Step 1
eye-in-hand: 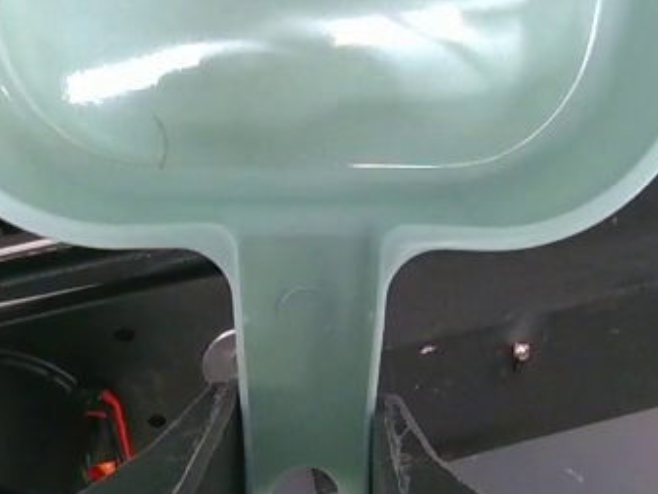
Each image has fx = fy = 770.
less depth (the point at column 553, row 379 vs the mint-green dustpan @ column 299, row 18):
the mint-green dustpan @ column 299, row 18
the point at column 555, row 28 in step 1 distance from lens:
15.2 centimeters
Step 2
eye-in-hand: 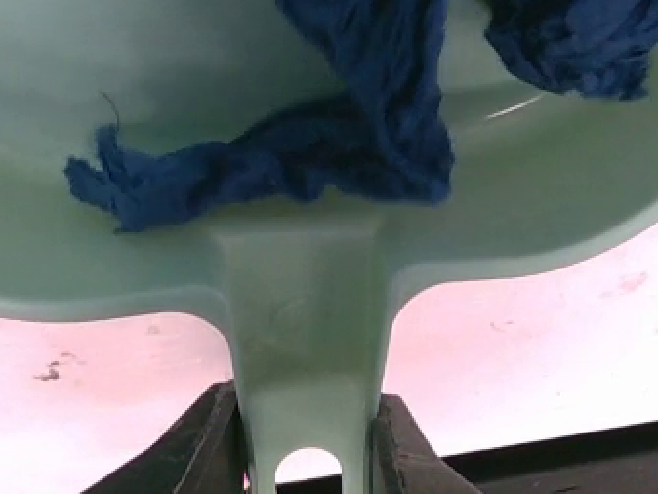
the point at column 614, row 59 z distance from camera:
11.3 centimeters
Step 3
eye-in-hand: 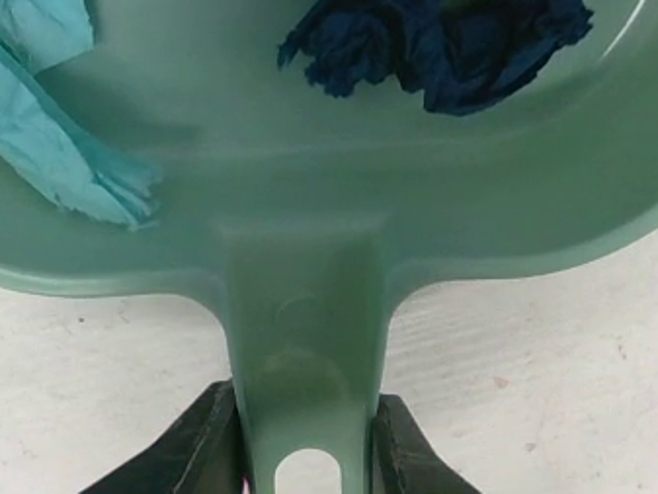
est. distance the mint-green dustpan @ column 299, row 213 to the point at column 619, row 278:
7.9 centimeters
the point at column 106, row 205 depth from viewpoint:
12.5 centimeters
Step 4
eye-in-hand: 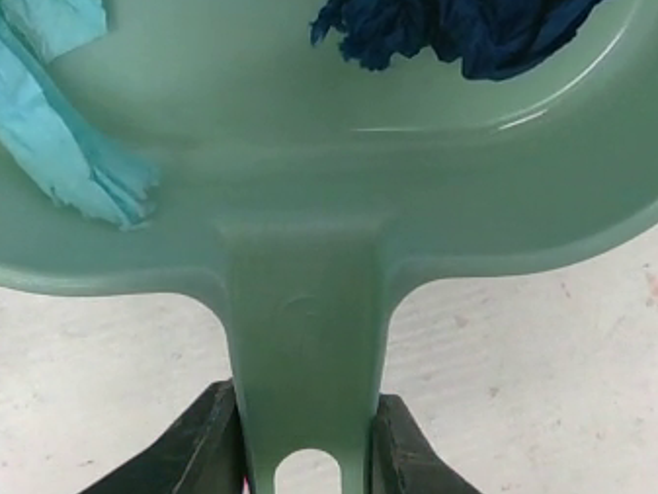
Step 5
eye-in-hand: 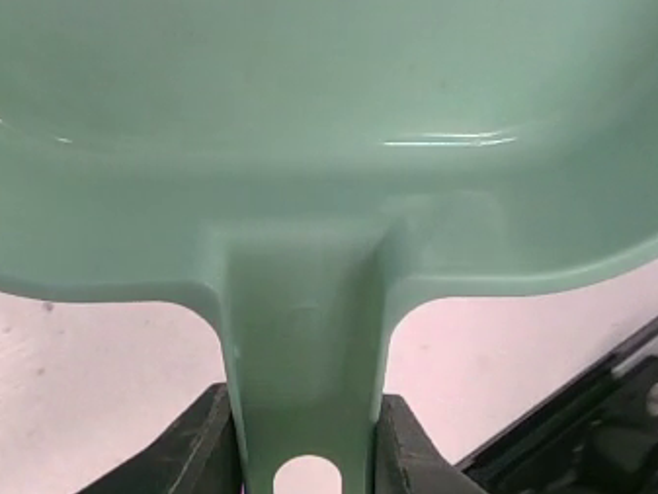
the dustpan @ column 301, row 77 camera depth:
12.6 centimeters
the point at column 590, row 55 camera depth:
12.4 centimeters
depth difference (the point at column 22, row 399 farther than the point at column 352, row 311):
23.3 centimeters
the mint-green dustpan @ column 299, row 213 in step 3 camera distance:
12.6 centimeters
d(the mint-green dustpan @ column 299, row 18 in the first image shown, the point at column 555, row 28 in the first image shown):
4.9 centimeters
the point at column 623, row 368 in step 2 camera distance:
20.8 centimeters
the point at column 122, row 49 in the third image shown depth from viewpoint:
12.9 centimeters
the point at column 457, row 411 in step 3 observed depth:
18.5 centimeters
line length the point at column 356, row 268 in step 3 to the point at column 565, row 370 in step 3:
8.2 centimeters
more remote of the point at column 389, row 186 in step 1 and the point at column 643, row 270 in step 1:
the point at column 643, row 270 in step 1
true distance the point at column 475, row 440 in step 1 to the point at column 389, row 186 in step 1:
20.5 centimeters
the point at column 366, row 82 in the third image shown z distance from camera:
13.2 centimeters
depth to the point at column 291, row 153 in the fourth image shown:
13.9 centimeters
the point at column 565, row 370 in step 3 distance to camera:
17.9 centimeters
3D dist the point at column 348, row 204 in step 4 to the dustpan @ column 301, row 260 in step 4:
1.4 centimeters
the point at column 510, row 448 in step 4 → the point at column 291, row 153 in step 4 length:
13.2 centimeters
